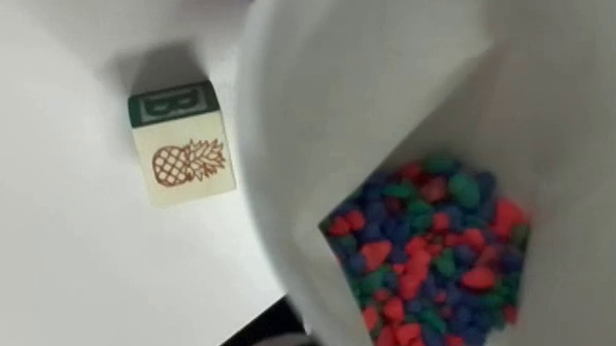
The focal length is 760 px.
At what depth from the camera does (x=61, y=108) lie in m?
0.26

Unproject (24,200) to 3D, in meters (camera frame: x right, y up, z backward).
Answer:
(-0.104, -0.010, -0.275)

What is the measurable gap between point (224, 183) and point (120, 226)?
0.06 m

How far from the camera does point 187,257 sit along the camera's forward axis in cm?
30.3

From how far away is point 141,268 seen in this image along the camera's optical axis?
29.9cm

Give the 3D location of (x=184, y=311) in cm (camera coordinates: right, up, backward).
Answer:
(-5.2, -5.8, -31.3)

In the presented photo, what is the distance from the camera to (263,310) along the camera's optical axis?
32.0cm

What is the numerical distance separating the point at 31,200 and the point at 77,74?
5.2 centimetres

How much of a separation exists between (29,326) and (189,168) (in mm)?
106

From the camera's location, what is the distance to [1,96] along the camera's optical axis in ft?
0.84

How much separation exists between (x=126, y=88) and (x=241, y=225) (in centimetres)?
7.3

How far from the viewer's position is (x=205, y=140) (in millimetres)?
251

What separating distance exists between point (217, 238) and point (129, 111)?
0.07 m

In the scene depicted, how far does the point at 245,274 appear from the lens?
0.31 metres

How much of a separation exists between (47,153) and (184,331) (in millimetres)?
97

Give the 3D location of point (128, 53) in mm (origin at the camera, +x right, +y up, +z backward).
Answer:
(-61, 41, -261)

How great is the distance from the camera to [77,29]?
0.25 meters

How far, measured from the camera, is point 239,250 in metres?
0.31
